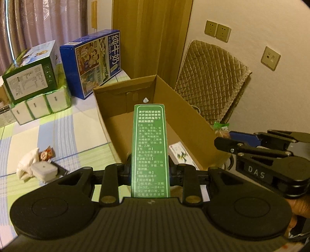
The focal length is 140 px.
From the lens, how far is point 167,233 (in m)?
0.04

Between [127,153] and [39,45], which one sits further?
[39,45]

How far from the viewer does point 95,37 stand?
1.496 feet

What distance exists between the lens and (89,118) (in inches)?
18.65

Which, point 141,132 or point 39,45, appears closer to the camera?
point 141,132

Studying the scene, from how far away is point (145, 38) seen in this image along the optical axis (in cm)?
70.0

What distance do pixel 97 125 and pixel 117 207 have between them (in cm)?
43.3

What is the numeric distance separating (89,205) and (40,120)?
556 mm

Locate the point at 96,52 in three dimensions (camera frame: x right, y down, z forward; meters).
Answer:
(-0.216, -0.274, 0.489)

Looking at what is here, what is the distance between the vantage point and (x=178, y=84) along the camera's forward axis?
37.56 inches

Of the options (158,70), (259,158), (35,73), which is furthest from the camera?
(158,70)

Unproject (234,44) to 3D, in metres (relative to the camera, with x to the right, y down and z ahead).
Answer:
(0.429, -0.407, 0.577)

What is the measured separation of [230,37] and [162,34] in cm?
39.1

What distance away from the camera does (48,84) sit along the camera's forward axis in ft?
1.29

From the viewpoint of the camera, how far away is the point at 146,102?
528mm

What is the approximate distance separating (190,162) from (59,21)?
1.52 m

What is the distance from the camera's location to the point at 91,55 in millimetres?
472
